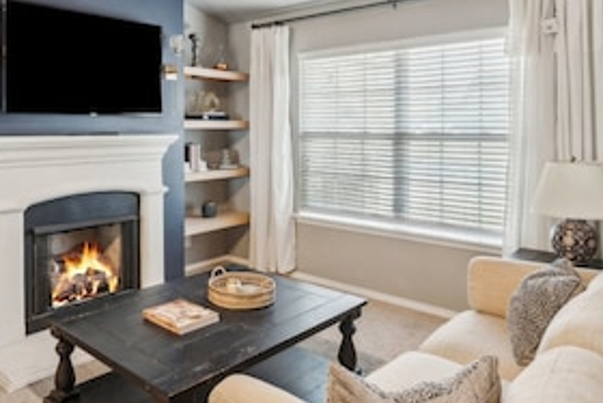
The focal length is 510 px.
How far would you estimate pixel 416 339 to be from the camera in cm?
359

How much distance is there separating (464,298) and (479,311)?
118 cm

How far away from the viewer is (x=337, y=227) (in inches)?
178

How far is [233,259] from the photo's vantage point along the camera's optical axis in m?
5.12

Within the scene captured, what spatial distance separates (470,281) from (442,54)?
1.82 metres

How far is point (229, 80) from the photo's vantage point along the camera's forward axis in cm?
484

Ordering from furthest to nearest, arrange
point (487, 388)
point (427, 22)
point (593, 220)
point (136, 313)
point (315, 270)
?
point (315, 270), point (427, 22), point (593, 220), point (136, 313), point (487, 388)

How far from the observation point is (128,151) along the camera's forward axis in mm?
3531

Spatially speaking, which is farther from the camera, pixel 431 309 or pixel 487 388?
pixel 431 309

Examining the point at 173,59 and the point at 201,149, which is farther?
the point at 201,149

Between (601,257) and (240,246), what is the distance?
295cm

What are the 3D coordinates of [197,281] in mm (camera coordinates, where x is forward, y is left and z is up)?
(2929, 621, -431)

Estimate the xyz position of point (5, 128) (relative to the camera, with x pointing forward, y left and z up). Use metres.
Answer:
(2.90, 1.85, 0.46)

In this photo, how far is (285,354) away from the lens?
302 cm

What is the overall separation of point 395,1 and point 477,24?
0.62 meters

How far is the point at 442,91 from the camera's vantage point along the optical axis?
3.93m

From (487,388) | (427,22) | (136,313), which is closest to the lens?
(487,388)

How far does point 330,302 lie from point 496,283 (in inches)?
31.8

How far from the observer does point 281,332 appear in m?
2.35

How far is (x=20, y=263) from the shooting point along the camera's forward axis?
9.80ft

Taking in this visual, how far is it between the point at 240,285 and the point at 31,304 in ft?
4.85

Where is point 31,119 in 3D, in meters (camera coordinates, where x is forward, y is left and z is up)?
(3.01, 1.75, 0.53)

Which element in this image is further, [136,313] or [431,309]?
[431,309]
